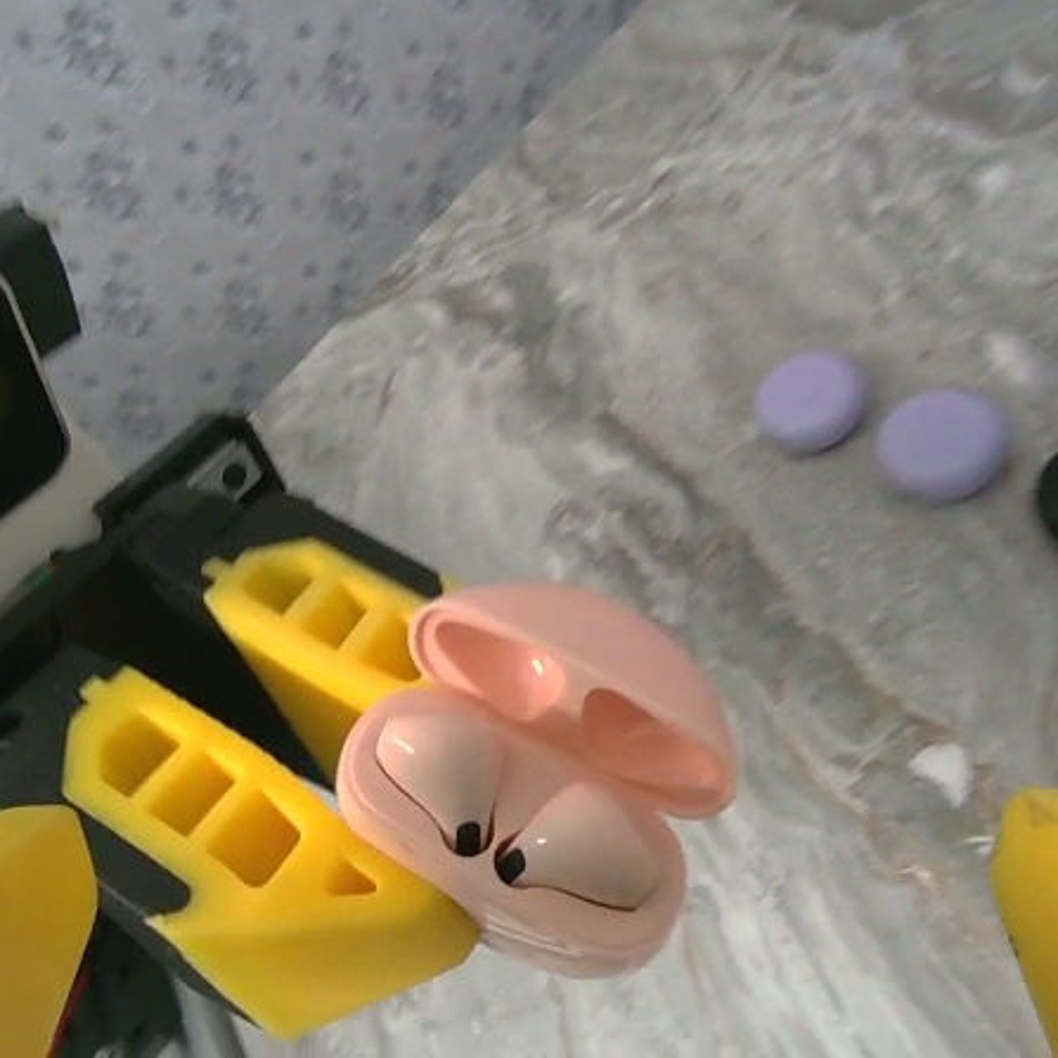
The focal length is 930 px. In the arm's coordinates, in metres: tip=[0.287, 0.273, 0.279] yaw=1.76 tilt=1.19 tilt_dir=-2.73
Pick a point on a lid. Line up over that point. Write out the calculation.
Lid: pixel (557, 656)
Going straight down, the gripper lands at: (656, 908)
Offset right in the picture ~ -0.003 m
Offset up in the picture ~ 0.027 m
Picture right, in the arm's axes = (cos(yaw), sin(yaw)) = (cos(1.76), sin(1.76)) = (-0.188, 0.982)
Picture up, in the arm's axes = (-sin(yaw), cos(yaw)) = (-0.982, -0.188)
Move = offset right * picture right + offset up * picture up = -0.003 * (-0.188, 0.982) + 0.027 * (-0.982, -0.188) = (-0.026, -0.008) m
Goal = tip + move = (0.287, 0.273) + (-0.026, -0.008) = (0.261, 0.265) m
Length of the move = sqrt((-0.026)**2 + (-0.008)**2) = 0.027 m
Lined up already (within 0.02 m)? 0.027 >= 0.02, so no
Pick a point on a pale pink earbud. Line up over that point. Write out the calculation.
Pale pink earbud: pixel (441, 760)
Going straight down, the gripper lands at: (656, 908)
Offset right in the picture ~ -0.019 m
Offset up in the picture ~ 0.017 m
Picture right, in the arm's axes = (cos(yaw), sin(yaw)) = (cos(1.76), sin(1.76)) = (-0.188, 0.982)
Picture up, in the arm's axes = (-sin(yaw), cos(yaw)) = (-0.982, -0.188)
Move = offset right * picture right + offset up * picture up = -0.019 * (-0.188, 0.982) + 0.017 * (-0.982, -0.188) = (-0.013, -0.022) m
Goal = tip + move = (0.287, 0.273) + (-0.013, -0.022) = (0.274, 0.251) m
Length of the move = sqrt((-0.013)**2 + (-0.022)**2) = 0.026 m
Lined up already (within 0.02 m)? 0.026 >= 0.02, so no
